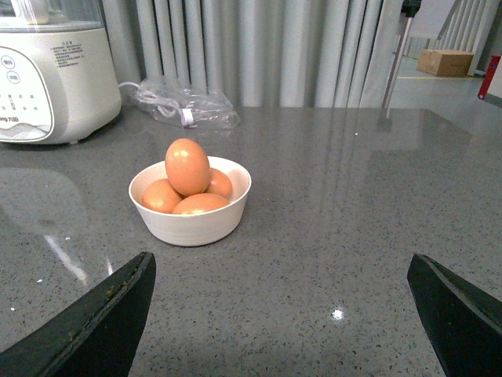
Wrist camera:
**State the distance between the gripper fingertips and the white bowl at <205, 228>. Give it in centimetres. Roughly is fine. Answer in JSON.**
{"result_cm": 18}

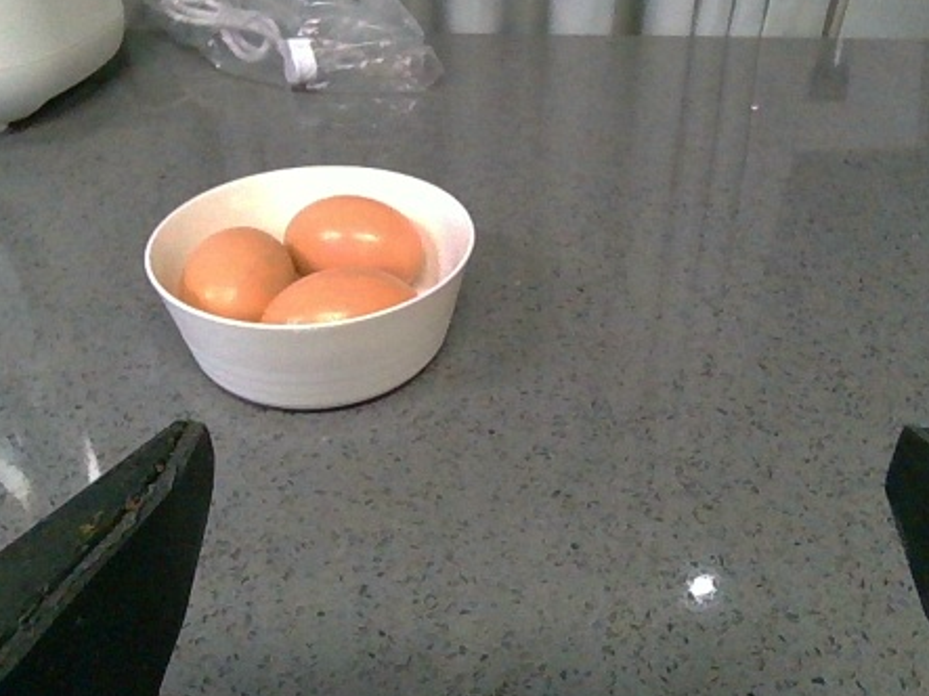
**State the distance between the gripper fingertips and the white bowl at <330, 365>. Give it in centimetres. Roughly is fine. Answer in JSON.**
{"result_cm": 18}

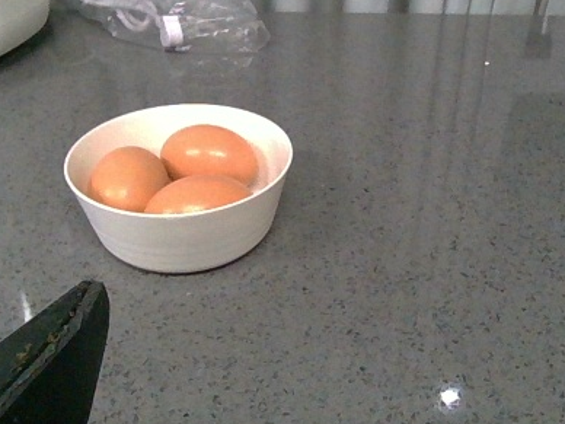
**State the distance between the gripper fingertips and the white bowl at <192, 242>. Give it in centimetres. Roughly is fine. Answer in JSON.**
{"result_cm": 18}

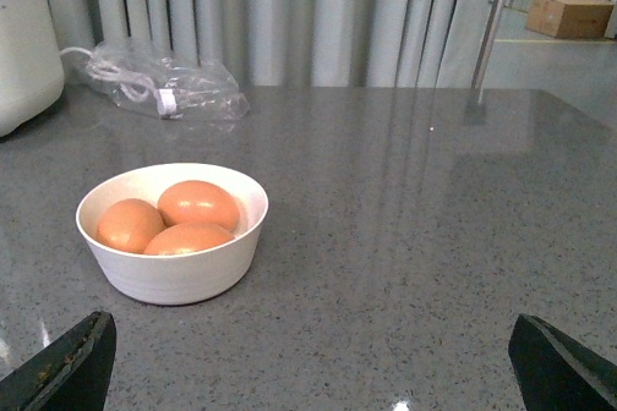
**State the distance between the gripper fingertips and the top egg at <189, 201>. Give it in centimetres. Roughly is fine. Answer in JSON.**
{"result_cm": 24}

